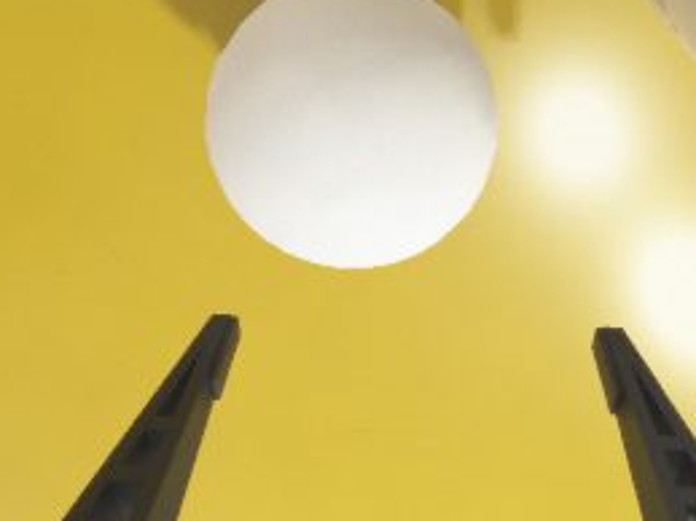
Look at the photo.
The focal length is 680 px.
Along the viewing direction, how far away is the ball at column 350, row 122? Answer in a sentence. It's roughly 10.5 cm from the lens.
depth from camera for the spot at pixel column 374, row 498
Answer in a sentence. I'd say 26.6 cm.
Does the camera see the spot at pixel column 385, row 226 from a shorter distance than the spot at pixel column 530, row 441? (yes/no) yes
Hey, which is nearer the camera, the spot at pixel column 651, row 243 or the spot at pixel column 396, row 100? Reply in plain English. The spot at pixel column 396, row 100, by the look of it.
distance camera the spot at pixel column 565, row 210
Tell me briefly. Depth: 17.4 cm.
